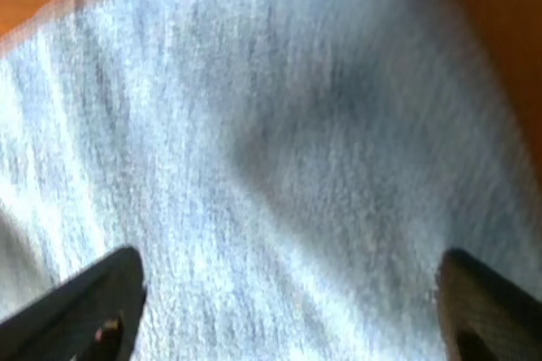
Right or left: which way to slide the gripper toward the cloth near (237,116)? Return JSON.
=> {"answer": "left"}
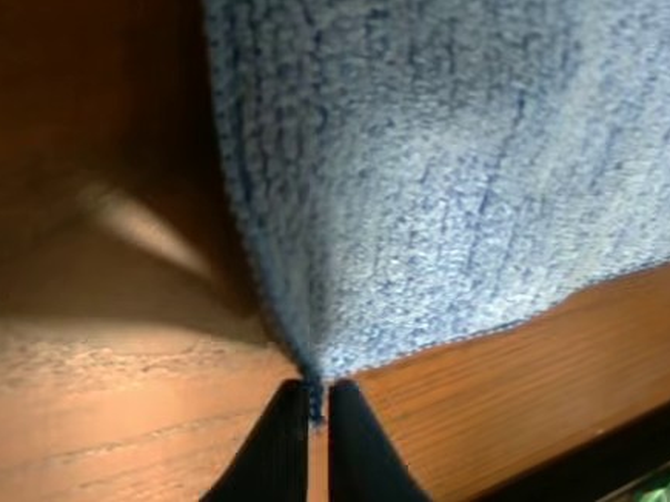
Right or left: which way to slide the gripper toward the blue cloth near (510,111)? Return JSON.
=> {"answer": "right"}
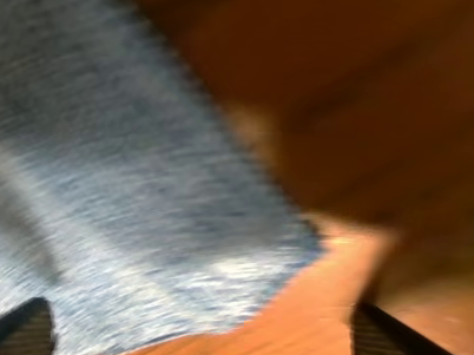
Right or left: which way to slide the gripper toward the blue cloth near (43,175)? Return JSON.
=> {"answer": "left"}
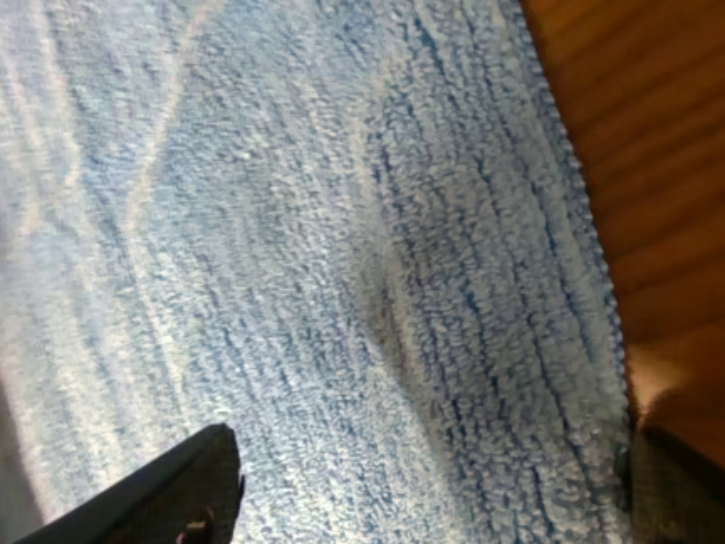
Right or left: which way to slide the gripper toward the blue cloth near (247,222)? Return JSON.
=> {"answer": "left"}
